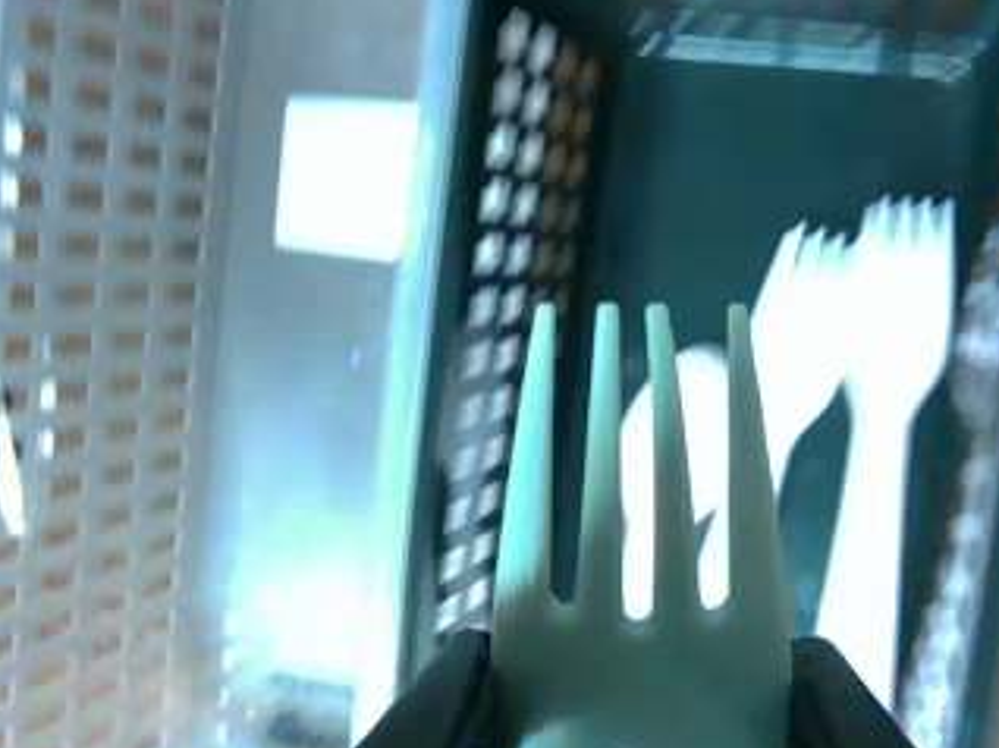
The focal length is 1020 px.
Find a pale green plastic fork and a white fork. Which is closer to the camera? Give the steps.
Pale green plastic fork: at (648, 702), depth ~ 8.7 cm
White fork: at (900, 281), depth ~ 26.4 cm
Depths: 8.7 < 26.4
Closer to the camera: pale green plastic fork
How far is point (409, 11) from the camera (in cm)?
30.3
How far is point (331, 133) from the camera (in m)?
0.31
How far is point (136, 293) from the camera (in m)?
0.29
